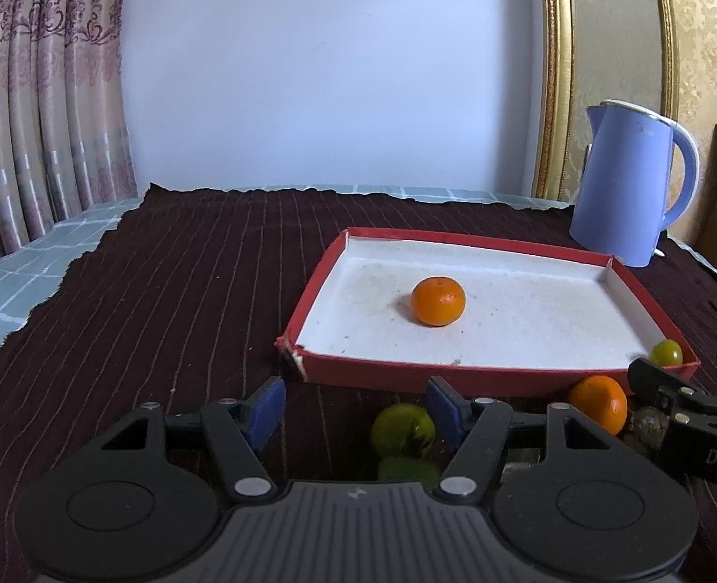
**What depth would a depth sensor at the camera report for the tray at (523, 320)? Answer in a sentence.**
The camera is 28.3 cm from the tray at (523, 320).

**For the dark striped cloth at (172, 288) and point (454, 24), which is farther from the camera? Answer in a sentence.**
That's point (454, 24).

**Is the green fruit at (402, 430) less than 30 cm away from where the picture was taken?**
yes

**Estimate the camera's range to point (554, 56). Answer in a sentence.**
It's 55.8 cm away.

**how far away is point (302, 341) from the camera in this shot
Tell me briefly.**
Estimated at 23.1 cm.

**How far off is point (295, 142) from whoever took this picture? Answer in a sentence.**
Point (295, 142) sits about 87.7 cm away.

